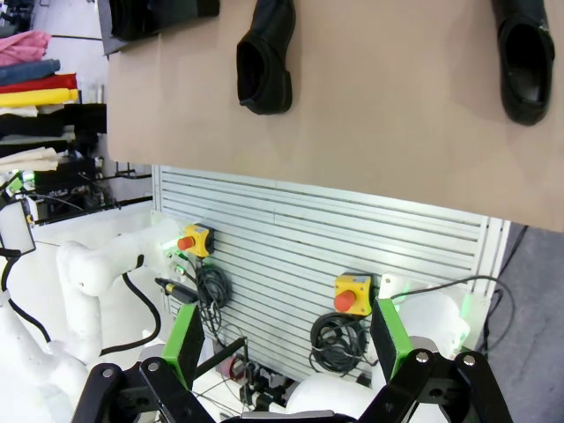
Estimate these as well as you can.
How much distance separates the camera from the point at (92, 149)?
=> 288.7 centimeters
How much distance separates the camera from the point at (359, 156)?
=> 50.5 centimeters
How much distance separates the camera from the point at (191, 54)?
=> 65.8 centimeters
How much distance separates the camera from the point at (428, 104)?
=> 42.2 centimeters
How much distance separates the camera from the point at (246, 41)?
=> 45.6 centimeters
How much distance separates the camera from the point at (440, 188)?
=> 44.3 centimeters
